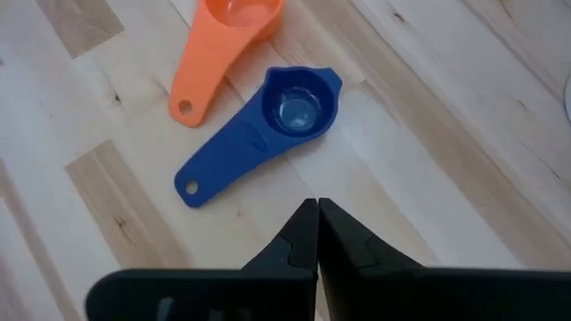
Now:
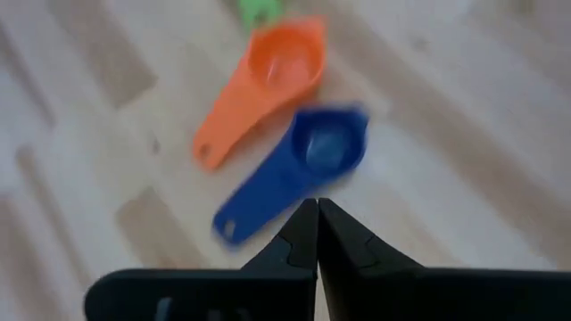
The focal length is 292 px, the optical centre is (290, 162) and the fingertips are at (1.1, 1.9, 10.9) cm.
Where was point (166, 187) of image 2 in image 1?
[126, 142]
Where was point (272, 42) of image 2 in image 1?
out of view
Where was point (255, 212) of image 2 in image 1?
[219, 172]
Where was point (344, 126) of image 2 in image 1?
[317, 87]
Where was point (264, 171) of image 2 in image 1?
[231, 131]
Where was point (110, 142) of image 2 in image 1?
[64, 91]
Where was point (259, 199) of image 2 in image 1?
[224, 158]
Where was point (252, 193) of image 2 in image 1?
[218, 152]
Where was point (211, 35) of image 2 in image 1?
out of view
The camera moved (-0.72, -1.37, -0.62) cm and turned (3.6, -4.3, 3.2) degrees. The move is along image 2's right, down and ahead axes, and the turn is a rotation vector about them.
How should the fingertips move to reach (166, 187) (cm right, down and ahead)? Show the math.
In image 1: (126, 142)
Lens distortion: small
With the camera's turn undone = (126, 142) rotated by (-3.6, 4.3, -3.2) degrees = (154, 169)
Shift in y = 169 - 187 = -18 px
Pixels from centre = 169 - 162 = 7 px
Depth = (focal length * move down - pixels from centre * move ahead) / shift = (292 * (-1.37) - 7 * (-0.62)) / (-18) = (-400.04 - (-4.34)) / (-18) = -395.7 / (-18) = 22.0 cm
Right of the camera = (x - centre x) * depth / focal length = (166 - 290) * 22.0 / 292 = -9.3 cm
Down from the camera = (y - centre y) * depth / focal length = (187 - 162) * 22.0 / 292 = 1.9 cm
From the fingertips = (right, down, depth) - fingertips = (-9.3, 1.9, 22.0) - (1.1, 1.9, 10.9) = (-10.4, 0.0, 11.1) cm
Would closing now pinch that exact spot? no
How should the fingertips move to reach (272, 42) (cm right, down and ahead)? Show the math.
In image 1: out of view, so can't triangulate
Depth by eye ≈ 22.0 cm
Right of the camera = (x - centre x) * depth / focal length = (272 - 290) * 22.0 / 292 = -1.4 cm
Down from the camera = (y - centre y) * depth / focal length = (42 - 162) * 22.0 / 292 = -9.0 cm
From the fingertips = (right, down, depth) - fingertips = (-1.4, -9.0, 22.0) - (1.1, 1.9, 10.9) = (-2.5, -10.9, 11.1) cm
Would closing now pinch that exact spot? no
